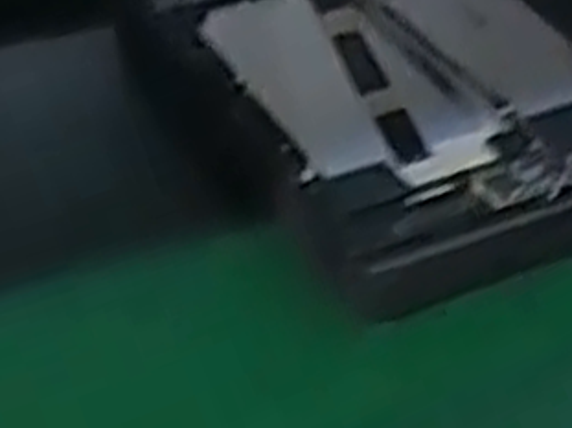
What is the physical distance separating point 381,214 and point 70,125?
0.642 meters

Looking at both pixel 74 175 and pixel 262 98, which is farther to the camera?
pixel 74 175

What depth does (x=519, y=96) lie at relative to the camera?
53.6 cm

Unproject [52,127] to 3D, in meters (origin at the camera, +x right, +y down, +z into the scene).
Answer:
(-0.173, -0.064, 1.105)

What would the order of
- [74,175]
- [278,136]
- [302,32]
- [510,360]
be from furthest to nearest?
[74,175]
[302,32]
[278,136]
[510,360]

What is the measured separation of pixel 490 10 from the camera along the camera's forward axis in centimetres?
59.8

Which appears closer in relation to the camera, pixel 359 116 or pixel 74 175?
pixel 359 116

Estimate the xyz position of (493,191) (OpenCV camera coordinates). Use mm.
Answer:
(71, -8, 492)

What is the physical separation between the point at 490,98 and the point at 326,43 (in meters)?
0.081

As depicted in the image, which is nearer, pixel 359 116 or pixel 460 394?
pixel 460 394

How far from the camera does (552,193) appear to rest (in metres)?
0.491

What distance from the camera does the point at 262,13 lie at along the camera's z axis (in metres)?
0.602

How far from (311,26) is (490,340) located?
188mm

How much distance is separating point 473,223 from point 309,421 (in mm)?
87

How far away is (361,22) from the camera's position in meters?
0.592

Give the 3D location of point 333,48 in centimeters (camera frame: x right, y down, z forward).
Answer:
(1.9, -6.6, 58.0)

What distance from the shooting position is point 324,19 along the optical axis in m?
0.597

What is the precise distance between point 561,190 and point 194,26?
17.8 cm

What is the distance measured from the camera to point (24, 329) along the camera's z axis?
21.69 inches

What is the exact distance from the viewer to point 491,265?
0.472 meters

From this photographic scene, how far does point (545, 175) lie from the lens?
0.497m

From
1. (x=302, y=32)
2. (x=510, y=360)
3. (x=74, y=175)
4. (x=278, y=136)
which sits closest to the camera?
(x=510, y=360)

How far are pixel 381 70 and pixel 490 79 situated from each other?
0.045 meters
